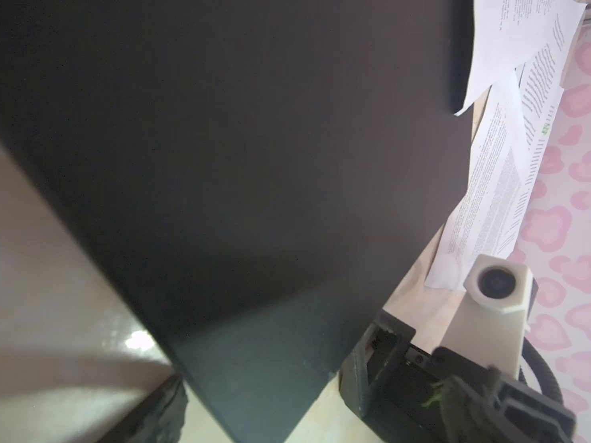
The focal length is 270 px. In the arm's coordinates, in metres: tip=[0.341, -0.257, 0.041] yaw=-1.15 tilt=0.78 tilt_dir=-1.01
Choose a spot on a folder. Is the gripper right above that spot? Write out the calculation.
Folder: at (228, 165)
Going straight down, the gripper lands at: (268, 356)
Gap right in the picture ≈ -0.010 m
Gap up in the picture ≈ 0.071 m
Picture right, in the arm's axes = (cos(yaw), sin(yaw)) = (cos(-1.15), sin(-1.15)) = (0.408, -0.913)
Picture up, in the arm's axes = (-sin(yaw), cos(yaw)) = (0.913, 0.408)
Move = gap right × picture right + gap up × picture up = -0.010 × (0.408, -0.913) + 0.071 × (0.913, 0.408) = (0.061, 0.038) m
Target = tip + move = (0.341, -0.257) + (0.061, 0.038) = (0.402, -0.219) m
Distance to move = √(0.061² + 0.038²) = 0.072 m
Lined up (within 0.02 m)? 0.072 ≥ 0.02, so no
